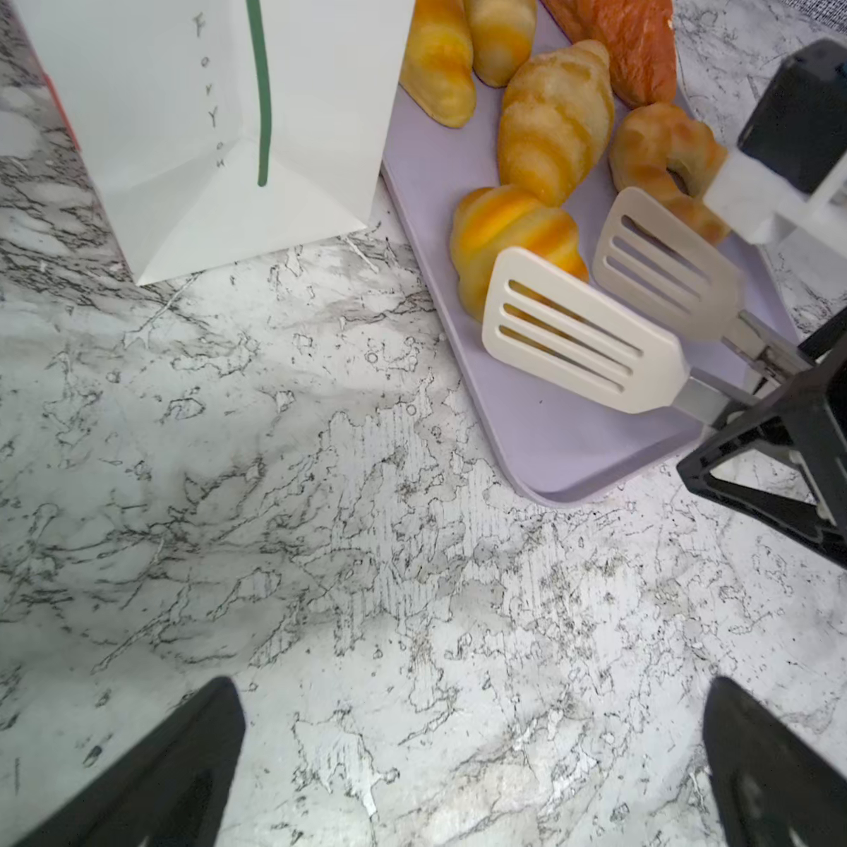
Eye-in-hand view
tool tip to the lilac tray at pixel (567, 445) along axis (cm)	17
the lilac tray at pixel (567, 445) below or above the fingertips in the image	above
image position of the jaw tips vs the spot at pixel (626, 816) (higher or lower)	higher
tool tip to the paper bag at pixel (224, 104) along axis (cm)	13
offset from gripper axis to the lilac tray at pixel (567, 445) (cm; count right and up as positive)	(+6, -4)
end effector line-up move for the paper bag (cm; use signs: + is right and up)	(-8, +11)
